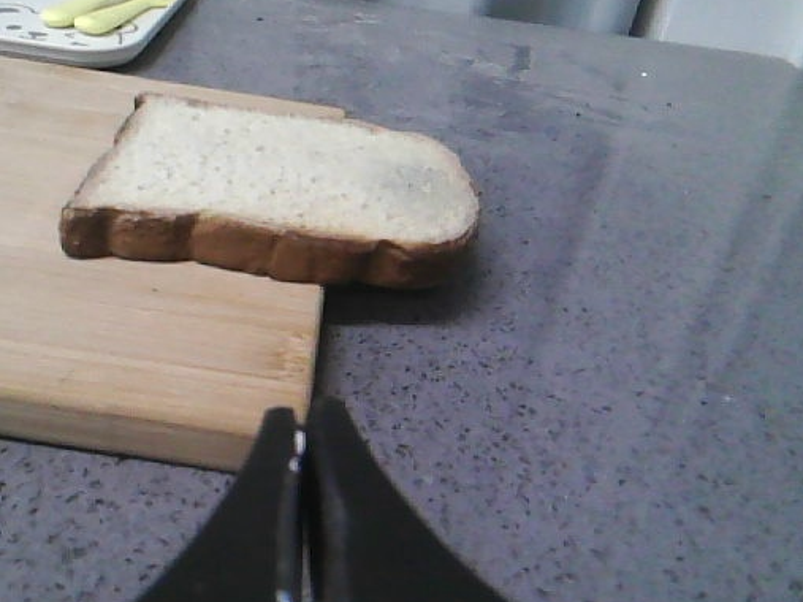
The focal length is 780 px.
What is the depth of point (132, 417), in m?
0.195
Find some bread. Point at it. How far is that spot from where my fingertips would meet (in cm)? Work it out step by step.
Where the fingertips would meet: pixel (317, 463), depth ≈ 11.7 cm
Bread: pixel (287, 197), depth ≈ 26.8 cm
Ahead = object depth - fingertip depth = 26.8 - 11.7 = 15.1 cm
Right of the fingertips ≈ -0.6 cm
Down from the fingertips ≈ -5.0 cm
Distance = √(ahead² + right² + down²) = √(15.1² + (-0.6)² + (-5.0)²) = 15.9 cm
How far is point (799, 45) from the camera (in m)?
0.681
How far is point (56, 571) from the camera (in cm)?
17.3
